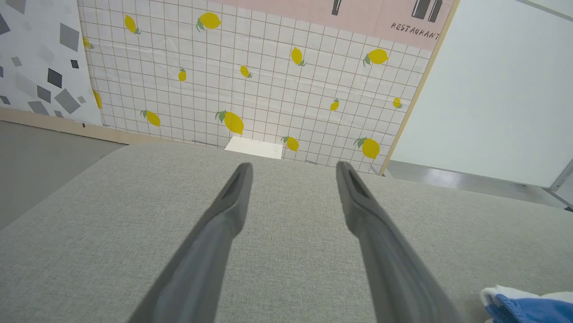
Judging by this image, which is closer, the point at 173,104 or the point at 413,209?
the point at 413,209

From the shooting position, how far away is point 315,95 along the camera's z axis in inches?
33.04

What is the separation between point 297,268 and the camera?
8.92 inches

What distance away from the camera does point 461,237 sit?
306 mm

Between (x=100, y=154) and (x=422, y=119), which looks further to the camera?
(x=422, y=119)

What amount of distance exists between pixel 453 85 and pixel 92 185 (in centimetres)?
127.4

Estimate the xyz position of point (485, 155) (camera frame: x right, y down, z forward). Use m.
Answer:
(1.062, 0.011, 1.125)

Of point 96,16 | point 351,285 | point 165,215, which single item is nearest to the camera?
point 351,285

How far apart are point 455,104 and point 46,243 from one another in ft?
4.431

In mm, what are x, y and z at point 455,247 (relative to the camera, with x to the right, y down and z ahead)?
(230, 127, 286)

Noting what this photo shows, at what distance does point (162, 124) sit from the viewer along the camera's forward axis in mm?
927

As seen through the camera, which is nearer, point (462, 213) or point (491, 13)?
point (462, 213)

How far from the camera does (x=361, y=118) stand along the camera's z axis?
0.873 m

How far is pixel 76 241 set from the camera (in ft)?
0.713

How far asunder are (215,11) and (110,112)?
622 millimetres

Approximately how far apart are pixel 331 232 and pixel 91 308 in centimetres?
24.4

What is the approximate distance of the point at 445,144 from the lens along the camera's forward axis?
1.104 metres

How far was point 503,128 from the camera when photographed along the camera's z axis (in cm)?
104.9

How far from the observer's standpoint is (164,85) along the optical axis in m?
0.840

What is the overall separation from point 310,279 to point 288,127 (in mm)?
728

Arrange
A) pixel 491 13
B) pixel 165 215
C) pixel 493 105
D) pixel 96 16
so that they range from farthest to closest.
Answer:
pixel 493 105
pixel 491 13
pixel 96 16
pixel 165 215

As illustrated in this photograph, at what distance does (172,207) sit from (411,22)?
34.35 inches

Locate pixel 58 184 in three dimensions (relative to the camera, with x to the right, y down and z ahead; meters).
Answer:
(-0.809, 0.110, 0.744)
